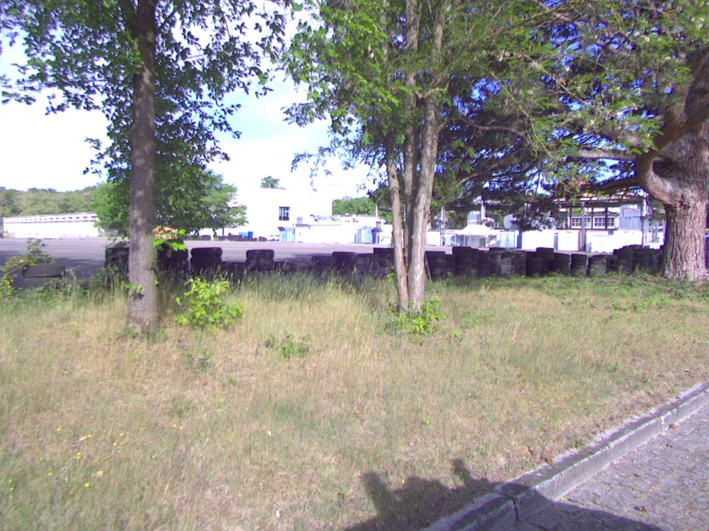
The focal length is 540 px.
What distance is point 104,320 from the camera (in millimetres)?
6633

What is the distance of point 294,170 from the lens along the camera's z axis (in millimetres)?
7863

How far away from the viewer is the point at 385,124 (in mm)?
6809

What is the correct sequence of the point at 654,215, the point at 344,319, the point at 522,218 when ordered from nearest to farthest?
1. the point at 344,319
2. the point at 654,215
3. the point at 522,218

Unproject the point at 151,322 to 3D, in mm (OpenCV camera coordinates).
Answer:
(-2398, 652, 6274)

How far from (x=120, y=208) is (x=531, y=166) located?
1223 cm

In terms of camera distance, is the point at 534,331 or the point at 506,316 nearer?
the point at 534,331

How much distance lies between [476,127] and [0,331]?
9815mm

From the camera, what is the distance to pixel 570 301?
9.97 meters

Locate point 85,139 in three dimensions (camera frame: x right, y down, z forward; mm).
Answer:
(-3586, -1620, 6903)

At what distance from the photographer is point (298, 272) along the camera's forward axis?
410 inches

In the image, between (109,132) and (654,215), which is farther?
(654,215)

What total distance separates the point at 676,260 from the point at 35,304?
15.5 metres

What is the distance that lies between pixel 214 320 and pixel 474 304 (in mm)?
4680

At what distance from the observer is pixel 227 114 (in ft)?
22.5

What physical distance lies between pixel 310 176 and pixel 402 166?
4.72ft

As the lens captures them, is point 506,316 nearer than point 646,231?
Yes

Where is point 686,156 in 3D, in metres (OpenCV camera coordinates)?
(8.75, -2.81, 15.13)

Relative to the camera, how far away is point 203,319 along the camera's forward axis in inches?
234

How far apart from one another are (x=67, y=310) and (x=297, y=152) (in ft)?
12.3

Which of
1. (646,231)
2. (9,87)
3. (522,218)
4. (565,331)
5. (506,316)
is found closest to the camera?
(9,87)

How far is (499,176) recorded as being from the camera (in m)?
19.1

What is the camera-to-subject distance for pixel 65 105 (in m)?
5.45
